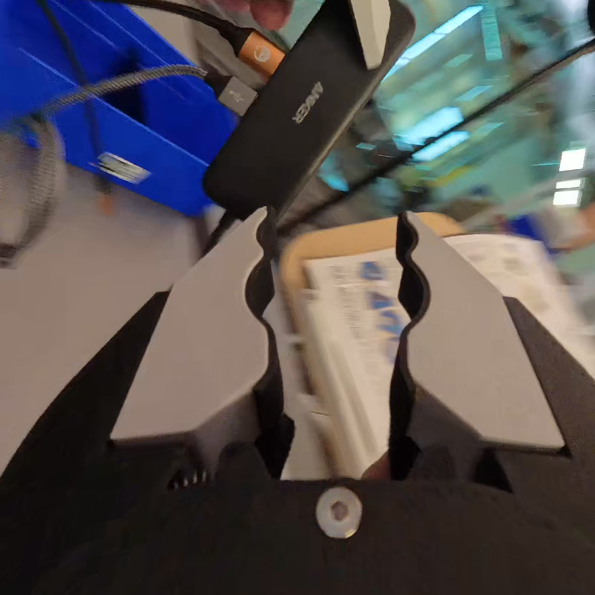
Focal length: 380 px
Give me the range from the camera to the spot at (x=351, y=500). Report lengths in centimetres. Digits only.
5.5
Find the depth of the spot at (x=499, y=535). Report lengths in centimetres. Digits only.
4.9
Please tell me the depth of the spot at (x=465, y=587) as seen from the camera. Report lengths in centimetres. Digits only.
4.6
I'm trying to figure out if the spot at (x=28, y=70) or the spot at (x=176, y=496) is closer to the camera. Which?
spot at (x=176, y=496)
I'd like to know the distance between the spot at (x=351, y=500) and the spot at (x=465, y=587). Report lengths in centimetres. Digits only.
1.6
need distance the spot at (x=175, y=217) to the spot at (x=176, y=496)
Report lengths in centimetres. Digits only.
52.4
Please tell me the depth of the spot at (x=175, y=217) as seen from the camera. Report lengths in centimetres. Digits only.
53.9
